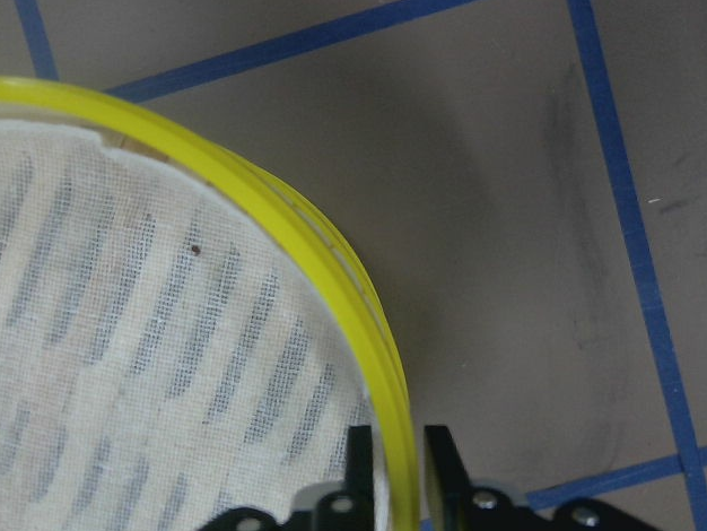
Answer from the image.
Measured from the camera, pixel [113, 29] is 239 mm away.
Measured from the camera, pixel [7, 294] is 170 mm away.
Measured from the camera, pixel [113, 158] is 156 mm away.
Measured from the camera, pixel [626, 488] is 246 mm away.
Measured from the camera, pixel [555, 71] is 232 mm away.
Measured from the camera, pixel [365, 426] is 158 mm away.
